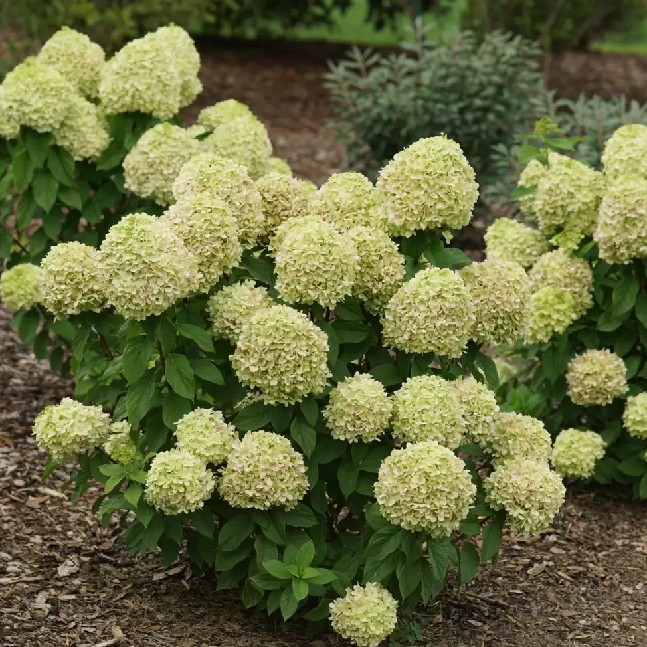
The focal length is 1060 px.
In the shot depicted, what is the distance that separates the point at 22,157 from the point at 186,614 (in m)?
1.95

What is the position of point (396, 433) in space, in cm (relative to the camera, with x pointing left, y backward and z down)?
(-20, -297, 31)

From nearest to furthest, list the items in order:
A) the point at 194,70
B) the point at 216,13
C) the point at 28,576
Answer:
the point at 28,576 < the point at 194,70 < the point at 216,13

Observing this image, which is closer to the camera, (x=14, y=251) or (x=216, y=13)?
(x=14, y=251)

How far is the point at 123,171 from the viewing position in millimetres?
4267

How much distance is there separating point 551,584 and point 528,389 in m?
1.03

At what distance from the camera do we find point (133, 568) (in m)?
3.60

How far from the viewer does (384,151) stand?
7.31m

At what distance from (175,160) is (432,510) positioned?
1.71 m

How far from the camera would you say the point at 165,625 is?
323cm

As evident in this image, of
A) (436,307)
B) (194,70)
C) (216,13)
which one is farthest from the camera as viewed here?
(216,13)

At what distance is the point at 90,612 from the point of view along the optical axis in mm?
3269

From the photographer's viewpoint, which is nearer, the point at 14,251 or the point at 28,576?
the point at 28,576

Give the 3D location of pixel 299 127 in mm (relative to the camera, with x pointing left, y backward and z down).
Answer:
(213, -9569, -1767)

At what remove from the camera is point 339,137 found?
7.37m

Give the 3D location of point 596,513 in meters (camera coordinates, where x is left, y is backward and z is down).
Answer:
(-1.10, -4.24, 0.77)

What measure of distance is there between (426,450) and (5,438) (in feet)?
7.84

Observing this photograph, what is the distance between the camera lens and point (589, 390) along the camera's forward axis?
13.5 ft

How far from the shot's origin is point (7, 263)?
472 centimetres

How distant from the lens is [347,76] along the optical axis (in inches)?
286

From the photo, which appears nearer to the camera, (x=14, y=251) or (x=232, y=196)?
(x=232, y=196)

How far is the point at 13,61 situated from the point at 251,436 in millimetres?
7189

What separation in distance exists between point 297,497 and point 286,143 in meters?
6.44
